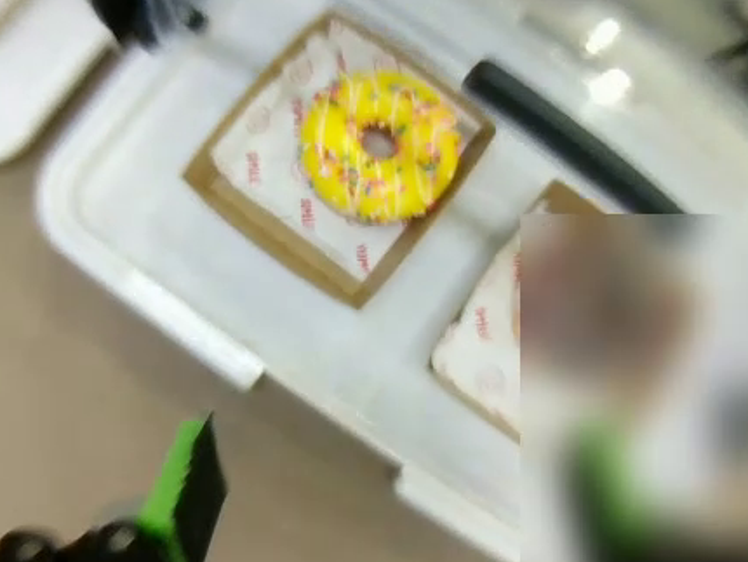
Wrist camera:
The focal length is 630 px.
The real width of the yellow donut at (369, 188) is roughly 92 mm.
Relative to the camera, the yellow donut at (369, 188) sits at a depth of 355 mm.
